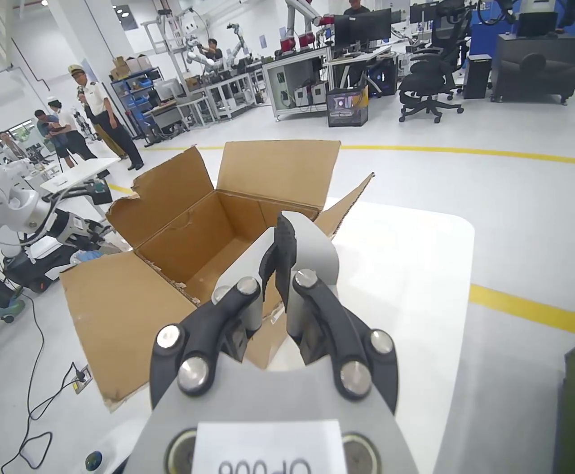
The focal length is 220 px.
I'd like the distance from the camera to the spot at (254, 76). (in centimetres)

It's 509.7cm away.

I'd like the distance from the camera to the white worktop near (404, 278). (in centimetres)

It's 40.8cm away.

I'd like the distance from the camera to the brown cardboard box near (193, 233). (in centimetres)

It's 52.4cm away.

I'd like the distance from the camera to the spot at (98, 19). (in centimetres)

It's 320.5cm away.

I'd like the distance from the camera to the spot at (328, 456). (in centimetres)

It's 4.6cm away.

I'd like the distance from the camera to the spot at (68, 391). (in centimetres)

It's 103.5cm away.

